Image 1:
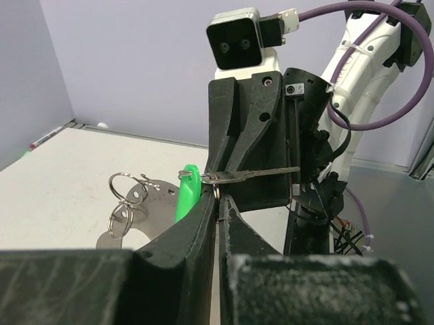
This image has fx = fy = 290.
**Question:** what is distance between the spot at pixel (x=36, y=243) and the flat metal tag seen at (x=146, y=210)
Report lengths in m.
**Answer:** 0.502 meters.

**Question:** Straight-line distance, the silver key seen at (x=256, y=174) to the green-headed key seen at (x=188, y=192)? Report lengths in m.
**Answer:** 0.050 meters.

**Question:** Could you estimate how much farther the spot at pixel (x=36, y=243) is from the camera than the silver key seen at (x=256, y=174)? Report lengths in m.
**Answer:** 0.375 meters.

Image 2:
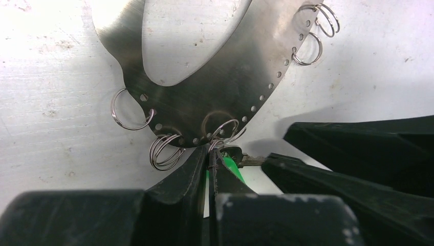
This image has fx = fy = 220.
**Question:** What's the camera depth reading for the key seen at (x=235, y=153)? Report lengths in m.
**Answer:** 0.161 meters.

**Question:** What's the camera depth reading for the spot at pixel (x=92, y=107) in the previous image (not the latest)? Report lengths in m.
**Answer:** 0.961 meters.

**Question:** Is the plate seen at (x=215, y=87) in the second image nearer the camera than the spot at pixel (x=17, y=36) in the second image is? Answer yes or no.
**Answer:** No.

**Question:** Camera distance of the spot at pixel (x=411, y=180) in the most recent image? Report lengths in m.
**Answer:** 0.122 meters.

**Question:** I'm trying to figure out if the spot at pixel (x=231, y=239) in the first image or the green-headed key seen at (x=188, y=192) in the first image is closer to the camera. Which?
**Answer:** The spot at pixel (x=231, y=239) in the first image.

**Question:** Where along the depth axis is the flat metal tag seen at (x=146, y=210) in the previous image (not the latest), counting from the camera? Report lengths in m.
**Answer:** 0.169 meters.

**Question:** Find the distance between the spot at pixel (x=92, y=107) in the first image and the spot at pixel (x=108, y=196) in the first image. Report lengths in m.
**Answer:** 0.424 meters.

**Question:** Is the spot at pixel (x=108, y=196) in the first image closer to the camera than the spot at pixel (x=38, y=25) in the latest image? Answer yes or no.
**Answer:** No.

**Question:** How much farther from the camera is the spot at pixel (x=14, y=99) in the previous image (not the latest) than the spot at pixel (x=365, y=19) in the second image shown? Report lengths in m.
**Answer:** 0.619 meters.

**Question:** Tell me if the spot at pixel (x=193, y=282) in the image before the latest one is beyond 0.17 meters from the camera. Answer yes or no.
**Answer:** No.

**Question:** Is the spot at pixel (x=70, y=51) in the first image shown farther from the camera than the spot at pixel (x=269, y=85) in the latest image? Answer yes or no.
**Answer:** Yes.

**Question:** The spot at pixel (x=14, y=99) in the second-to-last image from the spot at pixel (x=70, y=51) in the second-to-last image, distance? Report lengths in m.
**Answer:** 0.210 meters.

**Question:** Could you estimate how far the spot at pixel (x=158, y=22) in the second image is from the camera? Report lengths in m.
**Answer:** 0.115 meters.

